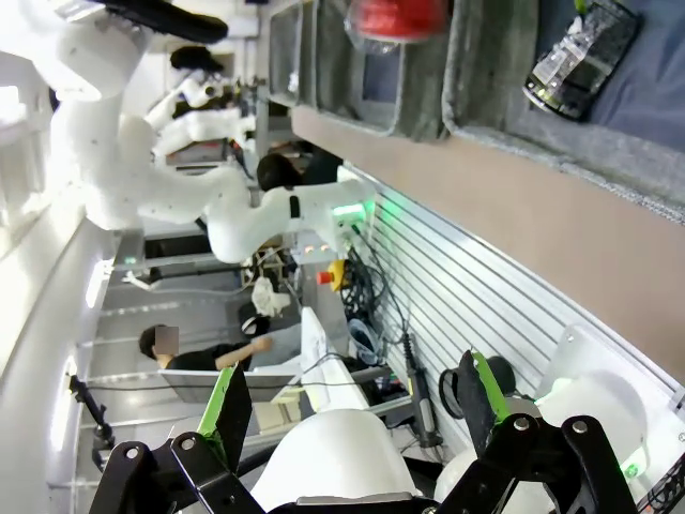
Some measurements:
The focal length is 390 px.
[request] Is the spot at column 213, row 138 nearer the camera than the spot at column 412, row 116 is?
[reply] Nope
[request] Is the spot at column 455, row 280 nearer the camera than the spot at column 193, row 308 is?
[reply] Yep
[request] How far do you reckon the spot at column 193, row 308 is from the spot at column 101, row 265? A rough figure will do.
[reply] 1.4m
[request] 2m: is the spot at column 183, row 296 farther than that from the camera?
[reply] Yep
